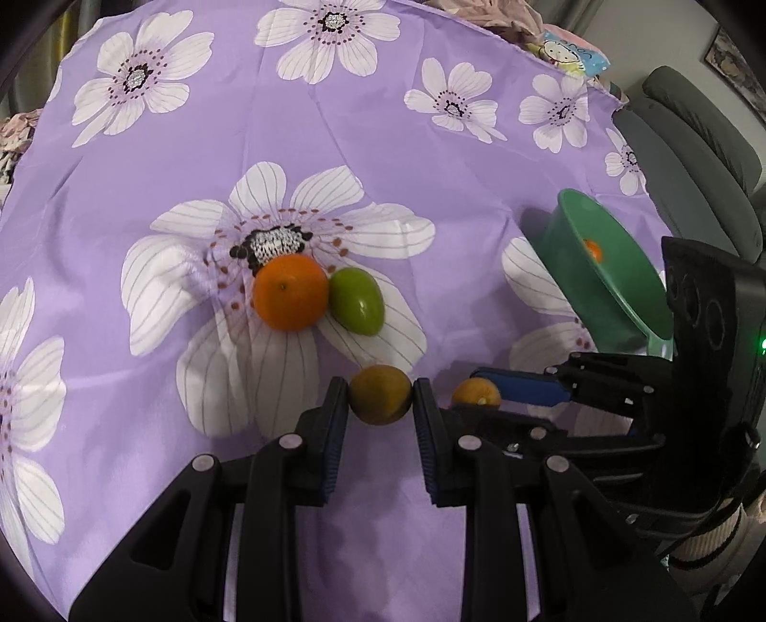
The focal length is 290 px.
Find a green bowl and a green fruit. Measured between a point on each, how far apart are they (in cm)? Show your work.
Green bowl: at (615, 294), depth ~ 17.6 cm
Green fruit: at (357, 305), depth ~ 17.2 cm
Offset across the image ~ 19.6 cm
Depth offset = 17.6 - 17.2 = 0.4 cm
Total distance = sqrt(offset across the image**2 + depth offset**2) = sqrt(19.6**2 + 0.4**2) = 19.6 cm
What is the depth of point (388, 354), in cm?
18.8
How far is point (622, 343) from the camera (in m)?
0.20
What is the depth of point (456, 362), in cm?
19.9
